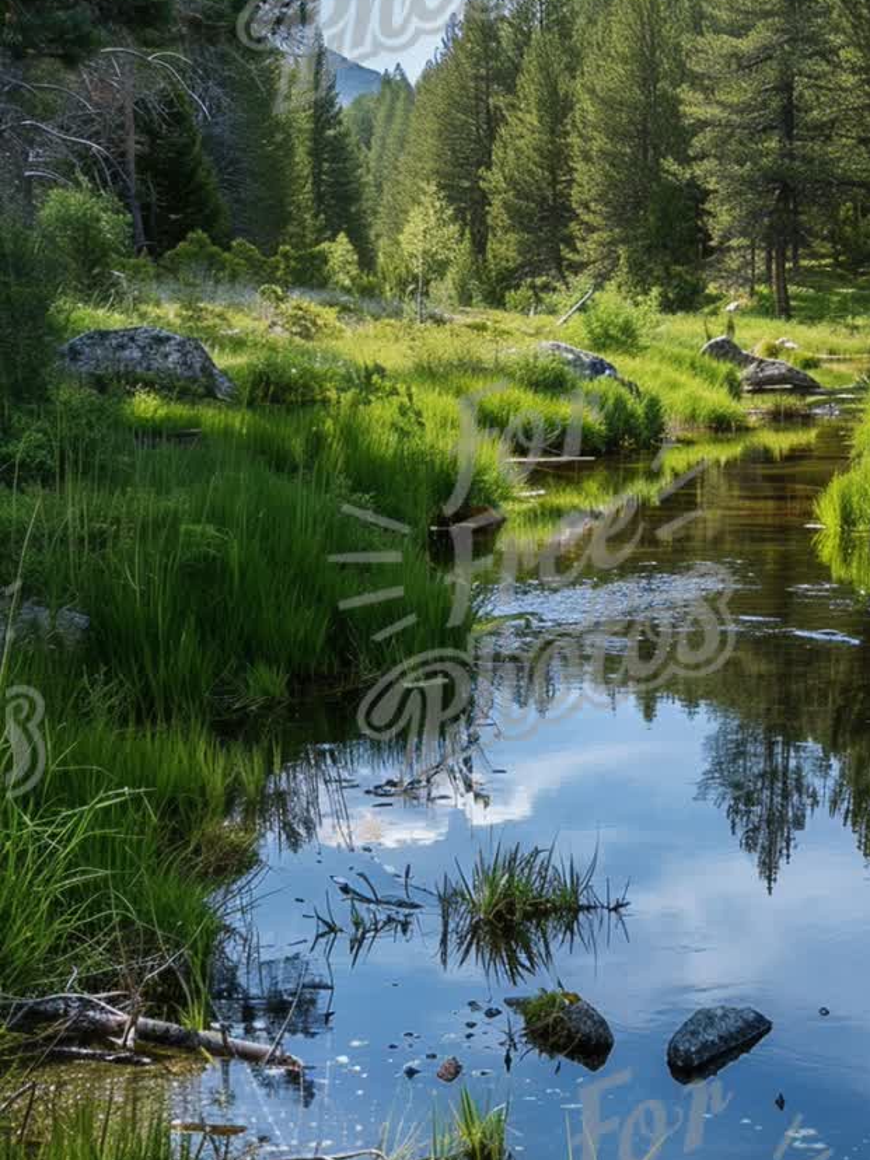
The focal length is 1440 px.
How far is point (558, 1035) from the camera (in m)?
4.344
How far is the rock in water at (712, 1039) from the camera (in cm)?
430.5
